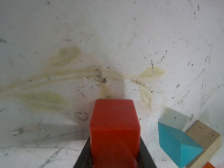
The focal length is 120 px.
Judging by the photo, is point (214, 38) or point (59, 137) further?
point (214, 38)

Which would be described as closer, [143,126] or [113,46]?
[113,46]

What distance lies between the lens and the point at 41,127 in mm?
85

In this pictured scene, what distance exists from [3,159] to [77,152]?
0.05 m

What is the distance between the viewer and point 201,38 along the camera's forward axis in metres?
0.12

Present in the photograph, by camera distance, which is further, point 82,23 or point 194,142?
point 194,142

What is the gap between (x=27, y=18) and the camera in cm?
6.0

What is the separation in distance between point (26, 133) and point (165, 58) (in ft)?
0.40

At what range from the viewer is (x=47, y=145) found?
9.2cm

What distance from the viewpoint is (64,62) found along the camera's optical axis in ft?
0.25

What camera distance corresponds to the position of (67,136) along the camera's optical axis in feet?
0.31

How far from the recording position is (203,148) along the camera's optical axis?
147mm

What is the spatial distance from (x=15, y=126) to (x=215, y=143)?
208mm

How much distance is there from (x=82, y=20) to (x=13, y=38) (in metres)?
0.04

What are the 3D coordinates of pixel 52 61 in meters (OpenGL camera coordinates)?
(-0.036, 0.013, -0.072)

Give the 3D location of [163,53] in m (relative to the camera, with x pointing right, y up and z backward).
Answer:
(0.047, 0.026, -0.104)

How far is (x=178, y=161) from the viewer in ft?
0.42
